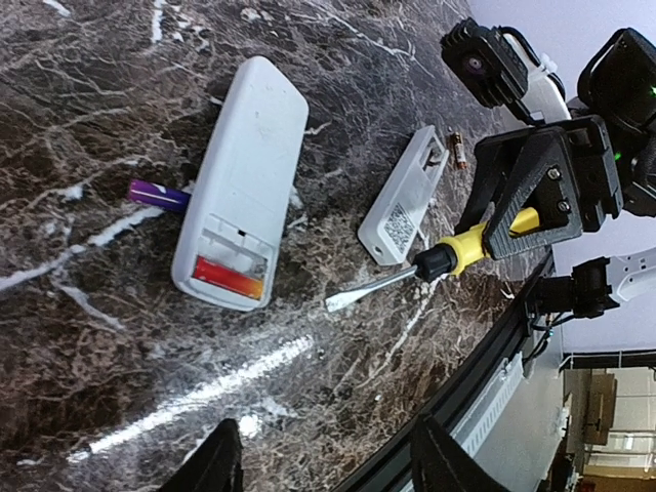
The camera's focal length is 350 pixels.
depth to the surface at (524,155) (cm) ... 16.7
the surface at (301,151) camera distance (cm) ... 22.0
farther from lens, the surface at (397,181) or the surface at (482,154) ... surface at (397,181)
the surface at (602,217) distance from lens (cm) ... 17.1
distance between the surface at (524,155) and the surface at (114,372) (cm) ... 23.3
